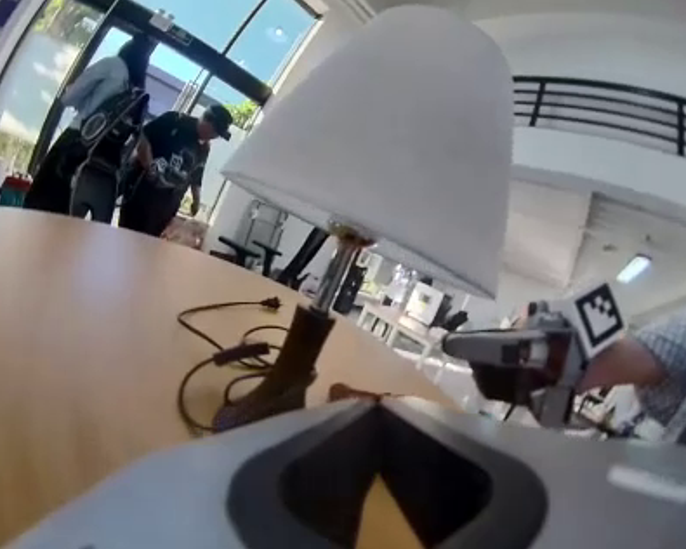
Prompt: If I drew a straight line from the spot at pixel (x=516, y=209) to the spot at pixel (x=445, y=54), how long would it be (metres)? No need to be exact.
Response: 3.9 m

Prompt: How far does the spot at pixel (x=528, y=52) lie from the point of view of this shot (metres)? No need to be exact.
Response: 2.1 m

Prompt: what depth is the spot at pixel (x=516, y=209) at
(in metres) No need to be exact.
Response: 3.1 m

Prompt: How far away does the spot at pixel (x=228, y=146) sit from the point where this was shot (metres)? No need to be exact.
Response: 3.3 m

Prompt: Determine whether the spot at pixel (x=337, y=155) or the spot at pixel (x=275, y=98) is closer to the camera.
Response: the spot at pixel (x=337, y=155)

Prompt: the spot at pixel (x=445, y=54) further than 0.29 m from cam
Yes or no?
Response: no

